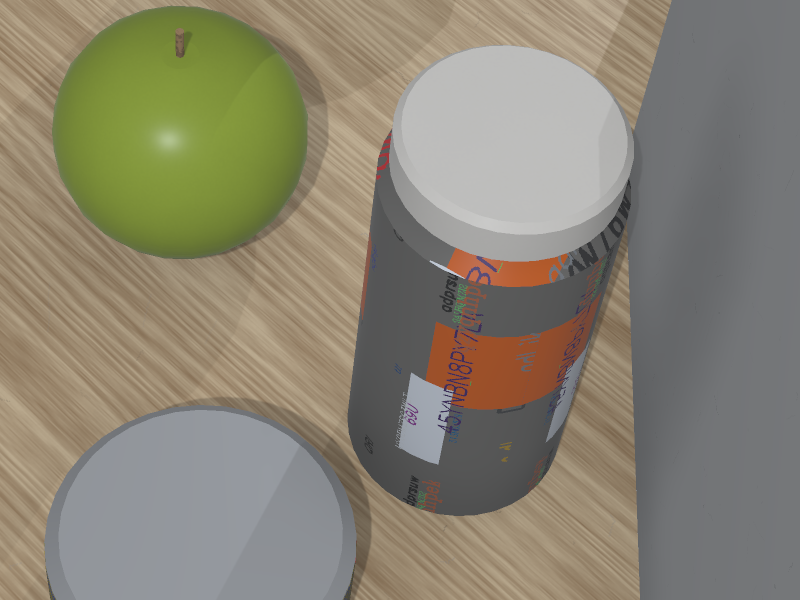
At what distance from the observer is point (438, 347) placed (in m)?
0.493

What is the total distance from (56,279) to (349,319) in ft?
0.307

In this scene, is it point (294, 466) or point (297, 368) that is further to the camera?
point (297, 368)

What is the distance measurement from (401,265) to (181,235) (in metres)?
0.117

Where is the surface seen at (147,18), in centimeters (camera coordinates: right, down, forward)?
(-7.6, -8.5, 57.9)

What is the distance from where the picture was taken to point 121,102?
0.561 metres

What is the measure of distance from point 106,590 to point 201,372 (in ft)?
0.328

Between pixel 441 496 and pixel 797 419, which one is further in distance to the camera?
pixel 441 496

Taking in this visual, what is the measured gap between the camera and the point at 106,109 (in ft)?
1.843

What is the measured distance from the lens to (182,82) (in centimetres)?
56.1

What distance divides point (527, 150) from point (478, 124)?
0.014m

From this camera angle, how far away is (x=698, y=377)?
502 millimetres

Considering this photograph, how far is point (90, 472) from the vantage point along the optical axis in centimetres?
52.8

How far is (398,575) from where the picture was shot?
557 mm

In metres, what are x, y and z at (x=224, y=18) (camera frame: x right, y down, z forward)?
(-0.054, -0.086, 0.584)

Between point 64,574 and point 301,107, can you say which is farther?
point 301,107

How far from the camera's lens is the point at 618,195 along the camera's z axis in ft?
1.515
